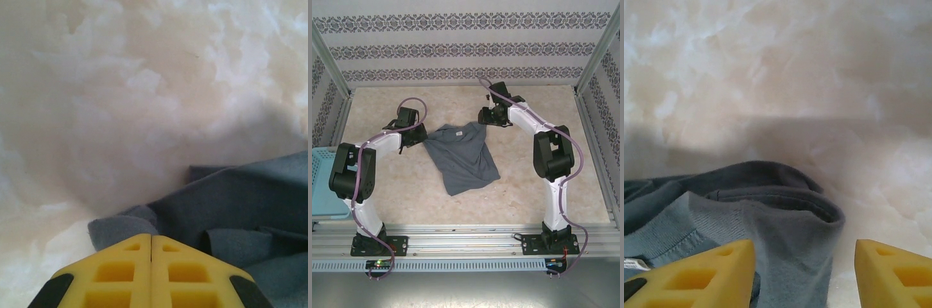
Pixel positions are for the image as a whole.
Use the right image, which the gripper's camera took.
Question: Looking at this frame, how far are the fingertips from the t-shirt at 778,224 in inches?
Answer: 1.0 inches.

Question: My fingers vs the small pale label at 632,263: how far apart, left to right in inches?
Answer: Left by 4.2 inches.

Question: Looking at this wrist-camera photo, should the end effector go up or down to be pointed right at the small pale label at 632,263?
Answer: Down.

Question: If I'm looking through this camera, how far away is the small pale label at 632,263 in inches?
Answer: 6.1 inches.

